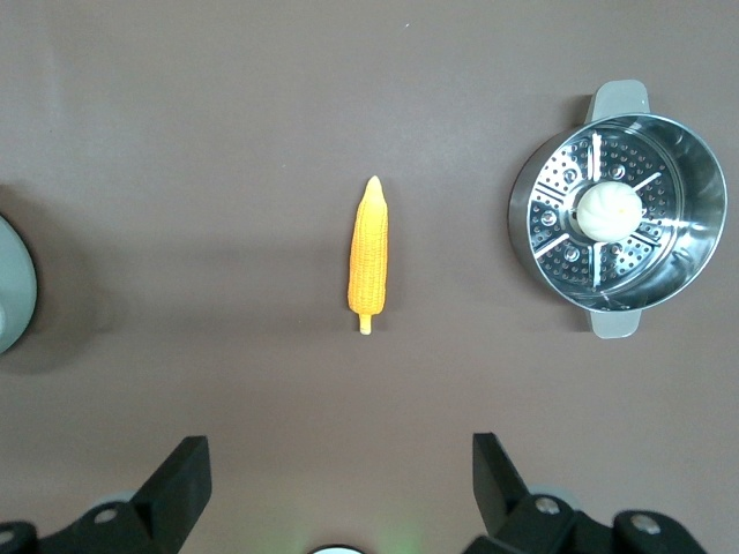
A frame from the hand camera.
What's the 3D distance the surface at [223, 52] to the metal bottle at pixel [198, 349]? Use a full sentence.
I don't see the metal bottle anywhere in the frame.
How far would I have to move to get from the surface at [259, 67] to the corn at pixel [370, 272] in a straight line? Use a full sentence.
Measured point to point, the surface at [259, 67] and the corn at pixel [370, 272] are 30.0 centimeters apart.
